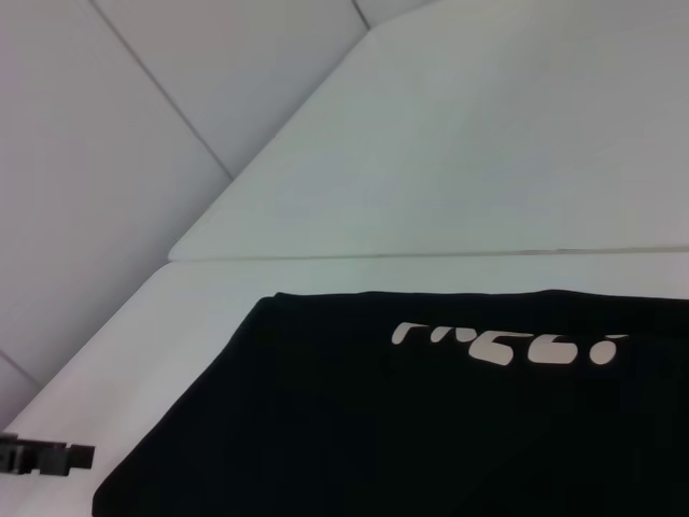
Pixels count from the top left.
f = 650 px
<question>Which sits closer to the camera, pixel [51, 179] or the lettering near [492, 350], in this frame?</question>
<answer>The lettering near [492, 350], I think.</answer>
